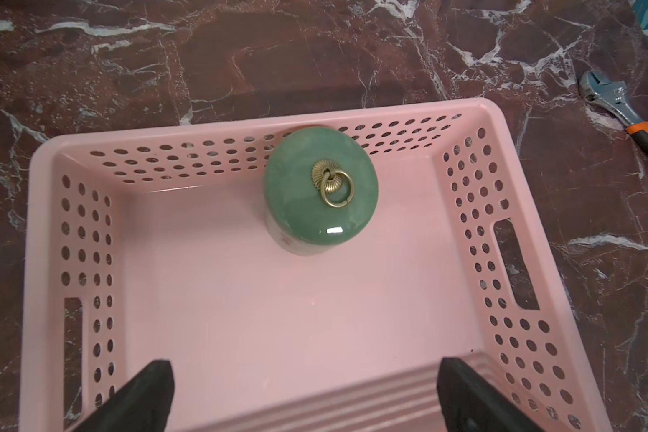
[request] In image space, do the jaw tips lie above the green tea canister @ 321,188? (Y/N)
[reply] N
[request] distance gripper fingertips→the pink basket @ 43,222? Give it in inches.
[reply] 6.9 in
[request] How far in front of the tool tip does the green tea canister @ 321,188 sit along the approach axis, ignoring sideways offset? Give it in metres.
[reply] 0.103 m
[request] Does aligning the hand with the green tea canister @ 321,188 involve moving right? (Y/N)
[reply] Y
